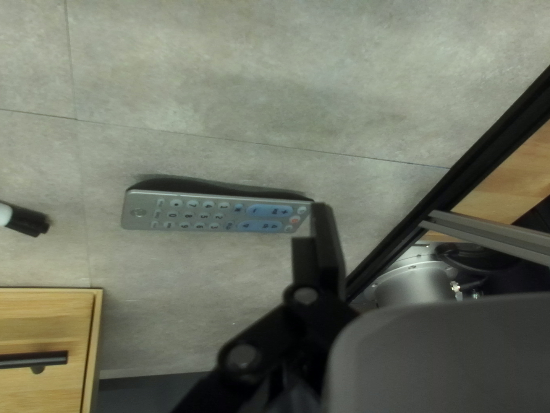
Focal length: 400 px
How far away from the viewer does the surface at 341,155 sit?
331 mm
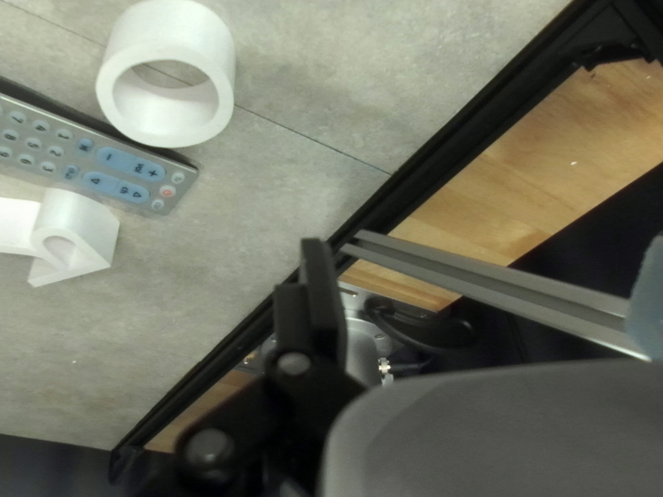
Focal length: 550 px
How far away from the viewer does the surface at 29,230 sit?
351 mm
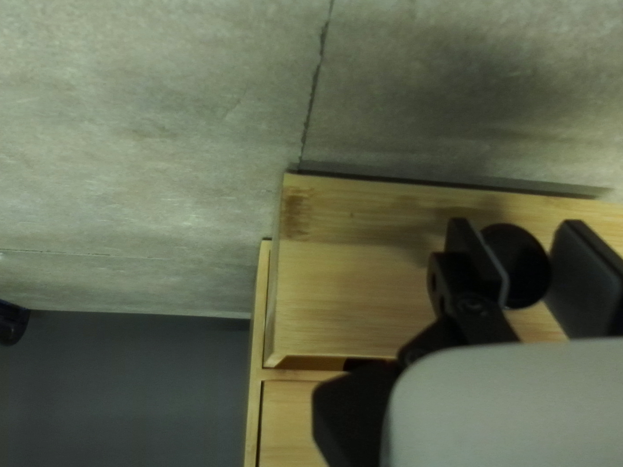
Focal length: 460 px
How far away from the viewer does the surface at 154,37 sit?
128 mm
